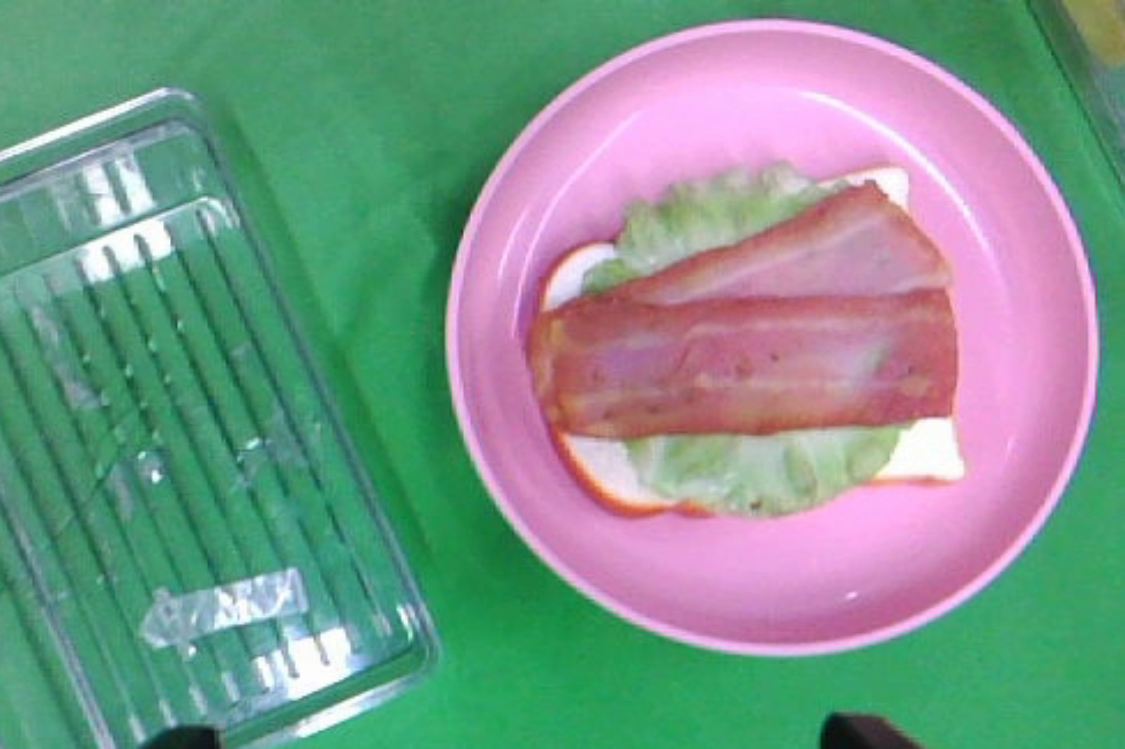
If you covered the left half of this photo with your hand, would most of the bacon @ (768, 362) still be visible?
Yes.
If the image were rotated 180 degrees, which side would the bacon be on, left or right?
Left.
